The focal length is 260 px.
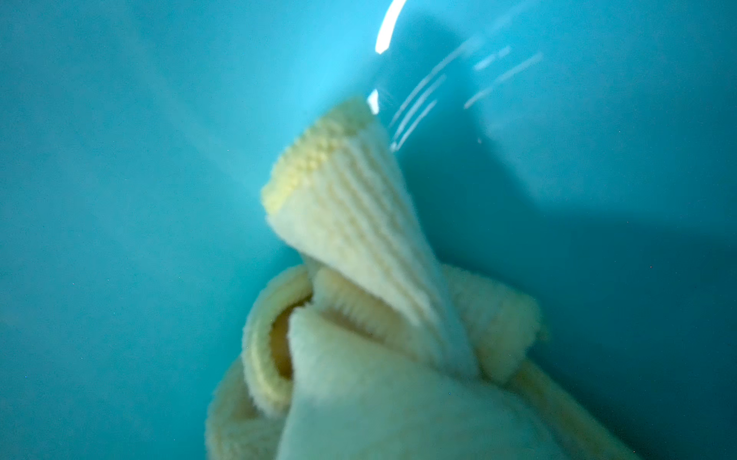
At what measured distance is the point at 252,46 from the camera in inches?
2.34

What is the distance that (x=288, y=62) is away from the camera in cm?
6.1

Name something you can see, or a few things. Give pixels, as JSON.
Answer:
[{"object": "cloth", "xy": [359, 279]}]

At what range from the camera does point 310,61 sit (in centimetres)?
6.1

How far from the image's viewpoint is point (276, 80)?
63 millimetres

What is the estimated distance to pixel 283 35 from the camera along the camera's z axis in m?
0.058

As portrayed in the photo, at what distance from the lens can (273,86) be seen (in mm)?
63
